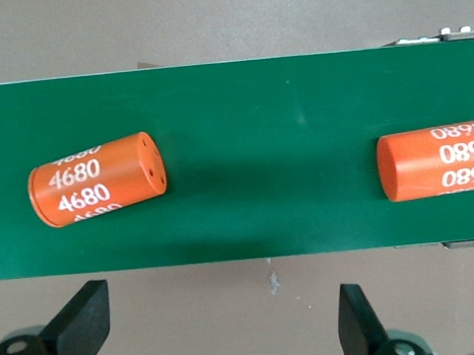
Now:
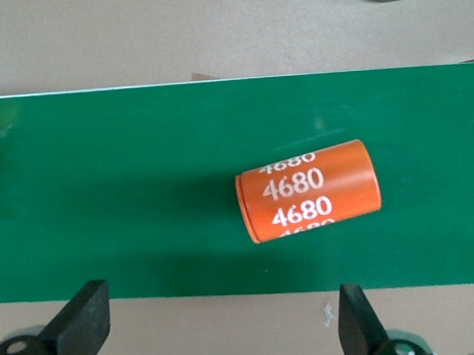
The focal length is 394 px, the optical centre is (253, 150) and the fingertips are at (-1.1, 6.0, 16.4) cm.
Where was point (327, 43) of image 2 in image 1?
[263, 31]
